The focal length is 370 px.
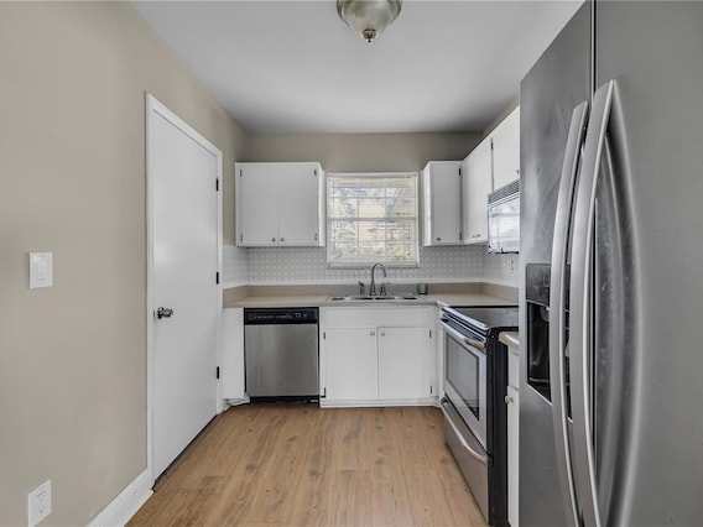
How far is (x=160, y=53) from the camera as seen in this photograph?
2151 mm

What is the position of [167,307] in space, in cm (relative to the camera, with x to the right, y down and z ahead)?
(-109, 26, 222)

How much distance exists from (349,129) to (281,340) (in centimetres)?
209

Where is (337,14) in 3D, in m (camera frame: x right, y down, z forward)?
(-0.07, -1.29, 1.94)

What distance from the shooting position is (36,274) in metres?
1.32

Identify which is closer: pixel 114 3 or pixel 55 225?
pixel 55 225

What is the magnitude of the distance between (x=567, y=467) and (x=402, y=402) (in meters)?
2.52

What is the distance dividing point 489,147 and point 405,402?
2098mm

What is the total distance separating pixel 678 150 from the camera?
0.52 meters

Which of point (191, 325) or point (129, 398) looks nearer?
point (129, 398)

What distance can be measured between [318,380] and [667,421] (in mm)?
2781

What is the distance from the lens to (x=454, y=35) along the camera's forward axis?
6.94ft

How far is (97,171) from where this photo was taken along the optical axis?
1.64 m

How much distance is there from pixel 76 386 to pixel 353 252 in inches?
102

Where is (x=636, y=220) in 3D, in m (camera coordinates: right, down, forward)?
(0.44, -0.07, 0.58)

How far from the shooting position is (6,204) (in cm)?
122

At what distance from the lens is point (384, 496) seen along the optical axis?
1939mm

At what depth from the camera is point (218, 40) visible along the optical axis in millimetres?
2171

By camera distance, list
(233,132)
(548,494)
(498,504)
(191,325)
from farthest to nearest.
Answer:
1. (233,132)
2. (191,325)
3. (498,504)
4. (548,494)

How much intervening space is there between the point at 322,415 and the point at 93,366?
70.4 inches

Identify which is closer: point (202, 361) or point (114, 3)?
point (114, 3)

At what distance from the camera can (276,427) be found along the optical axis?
2.77 meters

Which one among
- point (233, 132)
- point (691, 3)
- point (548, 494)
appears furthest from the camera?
point (233, 132)
